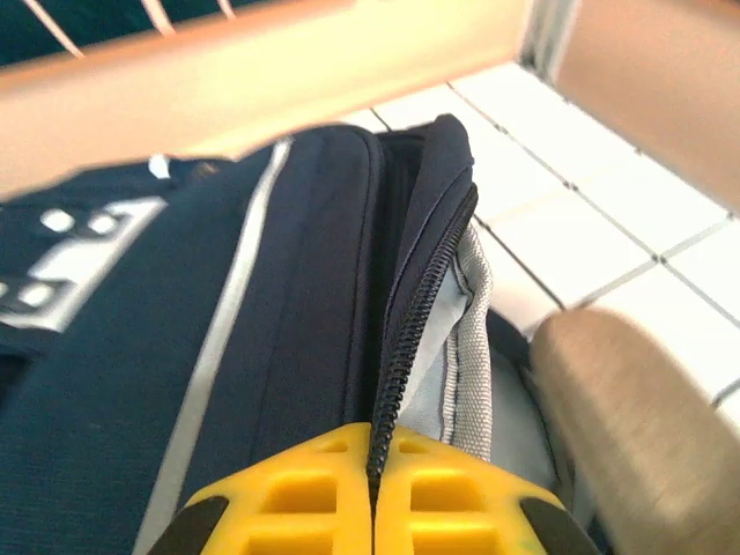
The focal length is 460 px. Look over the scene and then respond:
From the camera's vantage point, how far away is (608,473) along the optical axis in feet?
0.492

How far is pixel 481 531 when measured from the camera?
5.9 cm

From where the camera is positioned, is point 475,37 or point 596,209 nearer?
point 596,209

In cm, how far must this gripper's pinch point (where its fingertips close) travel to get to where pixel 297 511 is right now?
2.4

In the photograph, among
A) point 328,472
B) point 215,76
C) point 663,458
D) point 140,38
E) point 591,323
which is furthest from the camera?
point 215,76

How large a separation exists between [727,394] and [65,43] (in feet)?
1.777

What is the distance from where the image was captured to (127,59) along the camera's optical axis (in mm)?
380

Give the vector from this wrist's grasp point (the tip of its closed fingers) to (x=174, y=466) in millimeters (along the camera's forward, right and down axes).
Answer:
(118, -92, 53)

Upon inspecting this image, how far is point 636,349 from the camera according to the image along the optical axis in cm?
17.3

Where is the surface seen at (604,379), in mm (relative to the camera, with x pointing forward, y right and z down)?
(164, 86, 36)

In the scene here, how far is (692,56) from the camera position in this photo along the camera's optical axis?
0.445m

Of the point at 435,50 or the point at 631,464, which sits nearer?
the point at 631,464

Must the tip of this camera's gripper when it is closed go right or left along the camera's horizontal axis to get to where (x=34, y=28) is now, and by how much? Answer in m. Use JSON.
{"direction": "left", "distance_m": 0.249}

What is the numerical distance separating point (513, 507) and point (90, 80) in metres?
0.449

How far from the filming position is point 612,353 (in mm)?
172

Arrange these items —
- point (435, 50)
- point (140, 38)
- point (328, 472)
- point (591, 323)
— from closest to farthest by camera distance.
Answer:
point (328, 472) → point (591, 323) → point (140, 38) → point (435, 50)

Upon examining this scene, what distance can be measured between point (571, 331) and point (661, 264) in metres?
0.244

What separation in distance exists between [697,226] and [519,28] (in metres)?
0.337

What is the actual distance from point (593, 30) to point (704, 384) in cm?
42.5

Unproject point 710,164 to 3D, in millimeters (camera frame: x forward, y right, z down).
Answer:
(458, 347, -117)

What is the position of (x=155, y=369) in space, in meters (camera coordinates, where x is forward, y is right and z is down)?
(0.245, -0.114, 0.048)

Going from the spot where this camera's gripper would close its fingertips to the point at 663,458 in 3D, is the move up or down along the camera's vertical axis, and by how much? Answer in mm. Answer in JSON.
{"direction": "down", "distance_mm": 23}

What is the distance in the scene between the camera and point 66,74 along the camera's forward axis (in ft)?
1.201

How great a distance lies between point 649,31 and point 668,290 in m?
0.300

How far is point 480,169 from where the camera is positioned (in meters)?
0.436

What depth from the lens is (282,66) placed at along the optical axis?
45.1cm
